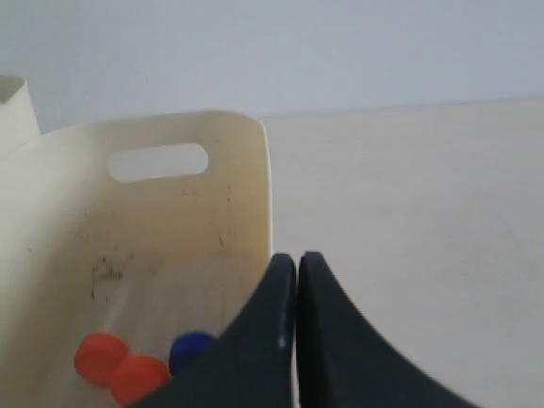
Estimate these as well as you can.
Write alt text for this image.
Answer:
A dark gripper beside a cream bin holding small red and blue round objects on a pale surface.
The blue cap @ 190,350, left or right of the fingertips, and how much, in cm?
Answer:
6.8 cm left
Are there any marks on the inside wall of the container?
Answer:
Yes, there are some small dark smudges or scratches on its inside wall.
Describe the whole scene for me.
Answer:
A cream-coloured container with a rounded slot cut near its rim stands on a pale, plain surface, with two red round objects and a blue one inside. The dark tips of a gripper reach in from the bottom of the view, and the background is a plain light grey.
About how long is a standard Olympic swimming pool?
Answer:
50 metres
